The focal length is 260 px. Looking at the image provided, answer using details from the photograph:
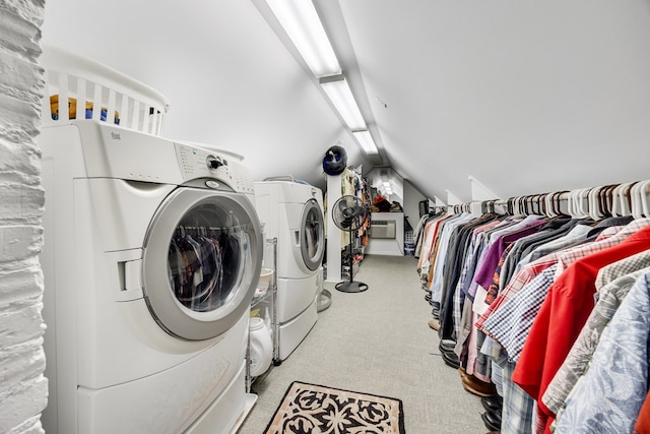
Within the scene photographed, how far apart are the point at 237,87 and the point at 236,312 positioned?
1373 millimetres

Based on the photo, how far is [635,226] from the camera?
2.21ft

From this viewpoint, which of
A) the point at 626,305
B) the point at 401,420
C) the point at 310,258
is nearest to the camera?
the point at 626,305

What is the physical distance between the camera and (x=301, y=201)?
204cm

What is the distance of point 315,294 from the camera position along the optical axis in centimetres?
235

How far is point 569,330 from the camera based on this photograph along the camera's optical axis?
0.57 m

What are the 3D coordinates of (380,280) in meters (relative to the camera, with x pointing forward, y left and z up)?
(3.97, -0.84, -0.96)

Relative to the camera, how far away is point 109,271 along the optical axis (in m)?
0.71

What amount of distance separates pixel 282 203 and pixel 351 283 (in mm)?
2075

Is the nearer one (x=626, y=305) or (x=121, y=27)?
(x=626, y=305)

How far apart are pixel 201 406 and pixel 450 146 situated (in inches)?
85.9

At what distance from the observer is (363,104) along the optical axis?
117 inches

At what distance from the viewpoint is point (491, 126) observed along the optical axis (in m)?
1.34

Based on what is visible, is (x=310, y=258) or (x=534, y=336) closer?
(x=534, y=336)

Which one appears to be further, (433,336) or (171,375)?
(433,336)

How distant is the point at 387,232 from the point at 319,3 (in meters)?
5.05

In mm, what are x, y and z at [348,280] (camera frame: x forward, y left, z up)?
(3891, -356, -939)

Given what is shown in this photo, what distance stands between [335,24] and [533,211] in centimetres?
162

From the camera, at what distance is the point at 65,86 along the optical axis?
72 centimetres

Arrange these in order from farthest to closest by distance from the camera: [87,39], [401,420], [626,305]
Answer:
[401,420] > [87,39] > [626,305]

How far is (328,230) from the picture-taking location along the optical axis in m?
3.84

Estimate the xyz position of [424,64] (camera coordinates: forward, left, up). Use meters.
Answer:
(1.34, -0.51, 0.78)

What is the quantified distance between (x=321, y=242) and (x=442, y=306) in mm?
1206
